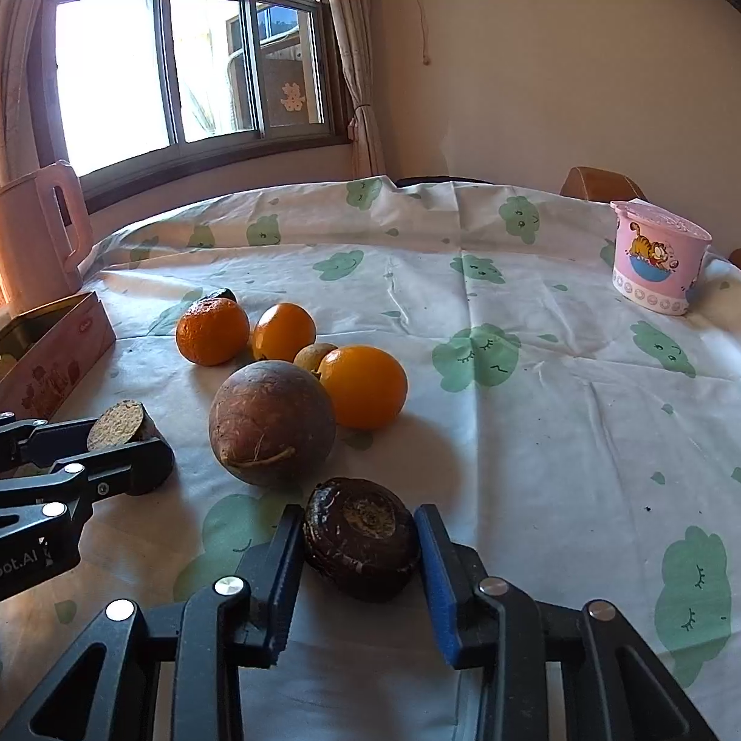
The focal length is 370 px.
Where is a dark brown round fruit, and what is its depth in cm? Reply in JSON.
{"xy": [269, 420], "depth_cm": 11.8}
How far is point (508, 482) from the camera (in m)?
0.14
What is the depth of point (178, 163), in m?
1.13
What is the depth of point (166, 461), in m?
0.14
